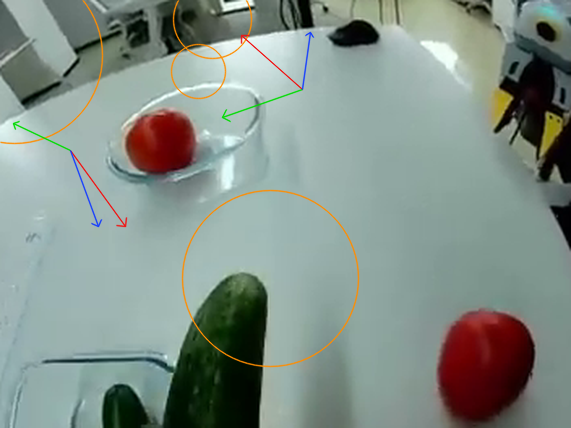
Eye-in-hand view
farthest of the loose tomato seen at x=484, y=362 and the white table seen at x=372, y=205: the white table
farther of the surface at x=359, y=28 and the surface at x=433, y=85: the surface at x=359, y=28
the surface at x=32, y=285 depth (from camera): 0.295 m
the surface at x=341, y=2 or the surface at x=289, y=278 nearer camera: the surface at x=289, y=278
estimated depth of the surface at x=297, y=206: 0.318 m
